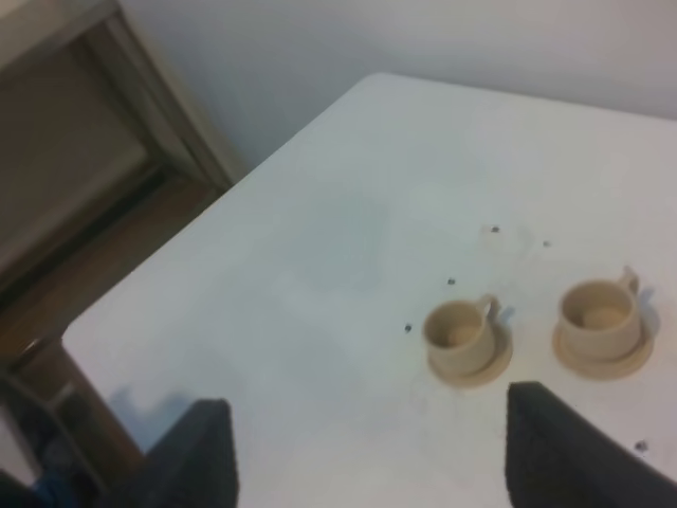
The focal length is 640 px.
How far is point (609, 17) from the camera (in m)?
0.66
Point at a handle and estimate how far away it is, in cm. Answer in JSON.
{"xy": [488, 301], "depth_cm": 54.9}
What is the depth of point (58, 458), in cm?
156.5
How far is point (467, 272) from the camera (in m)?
0.63
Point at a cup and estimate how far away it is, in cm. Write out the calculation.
Position in the image: (459, 338)
Endpoints: (458, 301), (472, 373)
Size in pixels = √((472 − 458)² + (373 − 301)²) = 73 px
Physical size ≈ 6.1 cm
Distance = focal length × physical size / size in pixels = 640 × 6.1 / 73 = 53.5 cm
